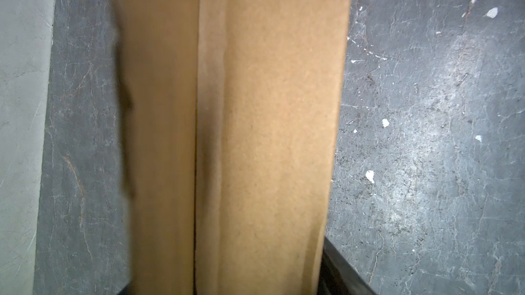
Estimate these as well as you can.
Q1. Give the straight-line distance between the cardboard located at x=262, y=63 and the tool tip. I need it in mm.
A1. 78 millimetres

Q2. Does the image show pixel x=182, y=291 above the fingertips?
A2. no

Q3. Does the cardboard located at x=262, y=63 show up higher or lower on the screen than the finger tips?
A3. higher

